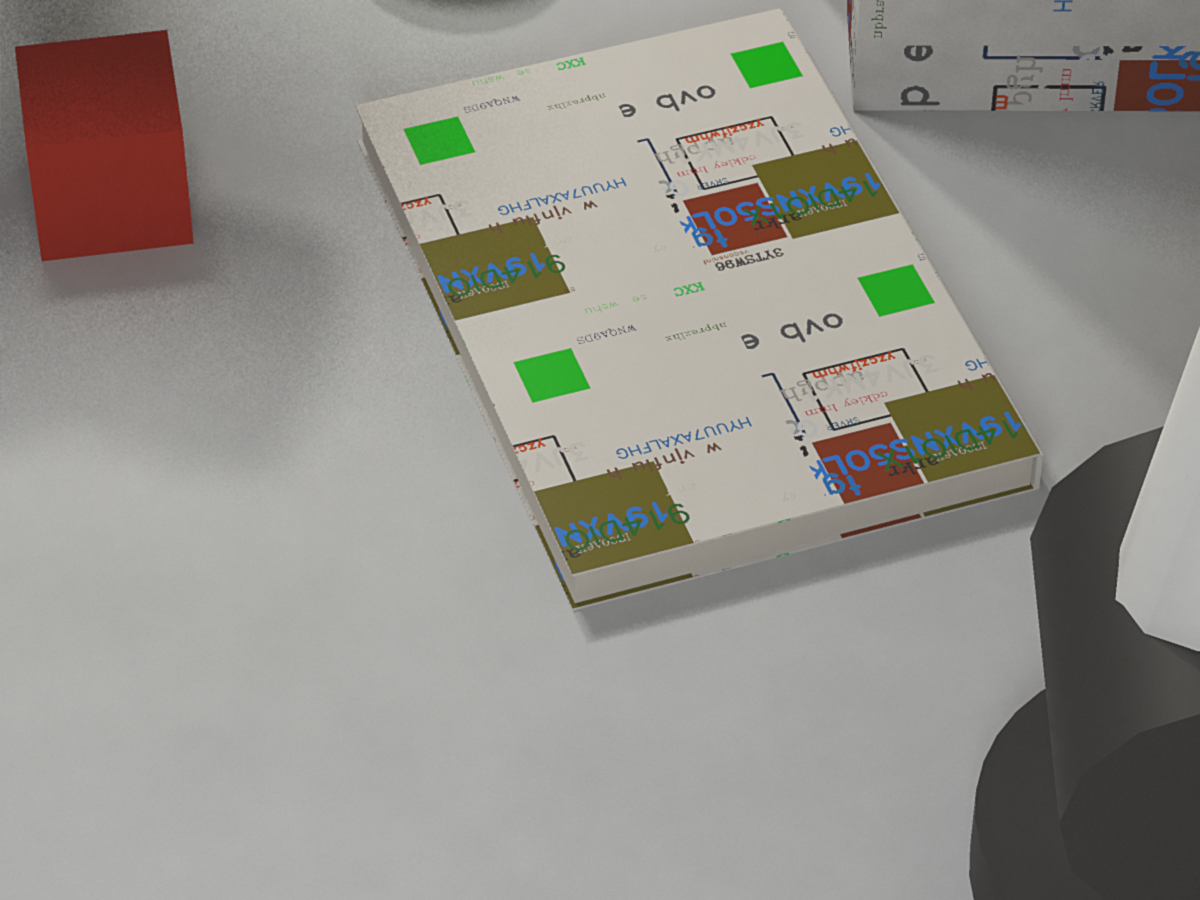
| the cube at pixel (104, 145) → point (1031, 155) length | 33 centimetres |
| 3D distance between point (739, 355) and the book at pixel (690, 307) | 3 centimetres |
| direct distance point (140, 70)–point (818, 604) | 30 centimetres |
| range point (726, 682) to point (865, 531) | 8 centimetres |
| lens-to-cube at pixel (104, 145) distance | 136 centimetres |
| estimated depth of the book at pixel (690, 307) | 136 centimetres |
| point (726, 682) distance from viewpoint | 126 centimetres |
